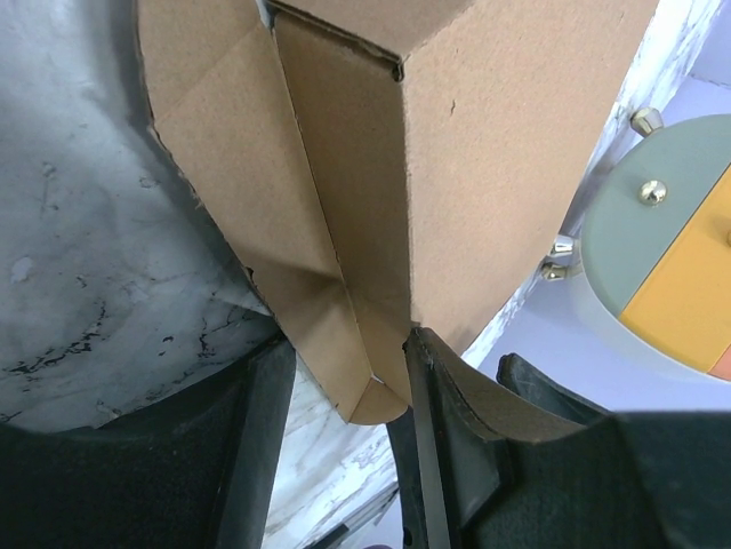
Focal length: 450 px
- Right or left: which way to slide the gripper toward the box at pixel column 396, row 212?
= right
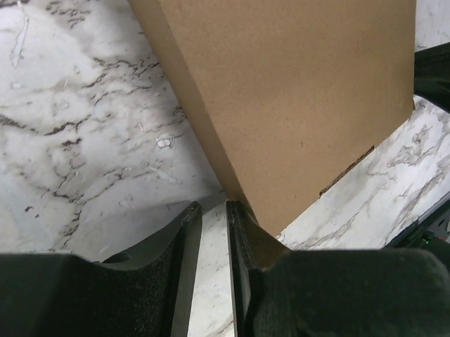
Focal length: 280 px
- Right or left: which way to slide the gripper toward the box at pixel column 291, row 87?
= right
